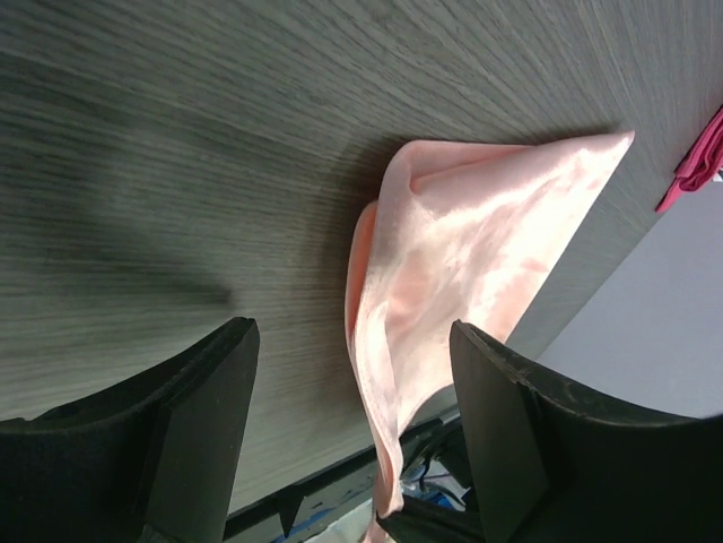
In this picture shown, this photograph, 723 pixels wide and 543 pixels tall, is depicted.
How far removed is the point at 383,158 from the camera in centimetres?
15.5

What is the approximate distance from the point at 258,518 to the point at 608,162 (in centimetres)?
34.3

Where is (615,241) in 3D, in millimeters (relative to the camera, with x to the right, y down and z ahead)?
(323, -42, 563)

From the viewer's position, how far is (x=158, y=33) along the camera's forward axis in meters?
0.09

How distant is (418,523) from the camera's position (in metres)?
0.24

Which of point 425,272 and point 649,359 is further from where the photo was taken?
point 649,359

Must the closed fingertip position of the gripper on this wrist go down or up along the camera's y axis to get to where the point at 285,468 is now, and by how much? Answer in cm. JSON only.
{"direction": "down", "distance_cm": 11.0}

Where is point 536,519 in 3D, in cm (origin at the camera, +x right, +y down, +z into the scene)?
(3.2, 4.5, 8.1)

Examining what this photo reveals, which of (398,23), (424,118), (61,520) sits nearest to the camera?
(61,520)

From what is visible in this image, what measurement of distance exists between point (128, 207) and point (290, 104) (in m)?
0.05

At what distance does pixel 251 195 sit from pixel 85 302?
51 millimetres

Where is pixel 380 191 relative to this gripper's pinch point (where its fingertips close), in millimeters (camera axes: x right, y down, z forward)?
(10, -47, 8)

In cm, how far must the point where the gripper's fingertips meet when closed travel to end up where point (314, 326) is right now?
5.1

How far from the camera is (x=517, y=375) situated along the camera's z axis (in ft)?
0.30

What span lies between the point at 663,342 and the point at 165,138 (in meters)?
0.83

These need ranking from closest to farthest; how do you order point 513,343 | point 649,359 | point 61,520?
1. point 61,520
2. point 513,343
3. point 649,359

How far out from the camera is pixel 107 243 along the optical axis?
0.11 metres

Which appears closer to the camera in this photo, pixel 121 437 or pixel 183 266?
pixel 121 437

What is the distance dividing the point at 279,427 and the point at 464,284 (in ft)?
0.43

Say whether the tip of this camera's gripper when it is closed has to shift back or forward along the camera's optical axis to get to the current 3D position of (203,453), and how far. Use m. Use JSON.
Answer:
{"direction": "back", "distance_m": 0.052}

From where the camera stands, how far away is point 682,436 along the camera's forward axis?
45 millimetres

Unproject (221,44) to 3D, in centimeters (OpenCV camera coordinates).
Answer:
(-3.0, -4.9, 9.4)

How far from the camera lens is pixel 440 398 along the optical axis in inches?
18.34

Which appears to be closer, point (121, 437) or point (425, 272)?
point (121, 437)

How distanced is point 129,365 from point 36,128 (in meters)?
0.08

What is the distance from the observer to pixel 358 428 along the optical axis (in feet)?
1.11

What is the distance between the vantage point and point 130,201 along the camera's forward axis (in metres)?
0.10
